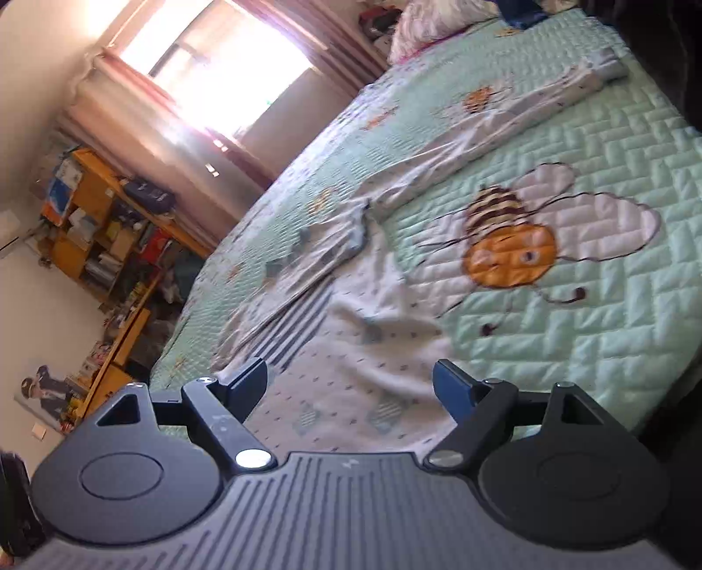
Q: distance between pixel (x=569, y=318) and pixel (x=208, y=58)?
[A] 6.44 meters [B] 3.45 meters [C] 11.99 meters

[B]

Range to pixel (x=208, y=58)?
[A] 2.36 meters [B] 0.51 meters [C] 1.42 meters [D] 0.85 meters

[A]

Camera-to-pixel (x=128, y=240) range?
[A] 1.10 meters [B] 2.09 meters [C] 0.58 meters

[B]

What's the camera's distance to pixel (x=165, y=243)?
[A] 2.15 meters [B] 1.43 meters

[A]

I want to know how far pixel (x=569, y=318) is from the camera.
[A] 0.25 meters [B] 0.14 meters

[B]

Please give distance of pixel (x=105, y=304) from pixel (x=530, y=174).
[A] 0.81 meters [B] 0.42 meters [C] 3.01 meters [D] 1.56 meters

[C]

